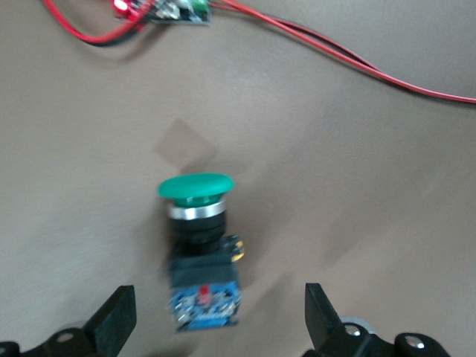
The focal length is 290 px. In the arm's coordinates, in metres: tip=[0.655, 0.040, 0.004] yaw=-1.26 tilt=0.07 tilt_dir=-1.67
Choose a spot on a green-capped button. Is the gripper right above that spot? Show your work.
Green-capped button: at (194, 190)
Spot straight below the gripper: (222, 290)
Gap right in the picture ≈ -0.012 m
Gap up in the picture ≈ 0.062 m
Picture right, in the arm's axes = (cos(yaw), sin(yaw)) = (cos(-1.26), sin(-1.26)) = (0.306, -0.952)
Picture up, in the arm's axes = (-sin(yaw), cos(yaw)) = (0.952, 0.306)
Move = gap right · picture right + gap up · picture up = -0.012 · (0.306, -0.952) + 0.062 · (0.952, 0.306) = (0.055, 0.030) m
New position = tip + move = (0.655, 0.040) + (0.055, 0.030) = (0.710, 0.070) m
Distance to move = √(0.055² + 0.030²) = 0.063 m
Lined up (within 0.02 m)? 0.063 ≥ 0.02, so no
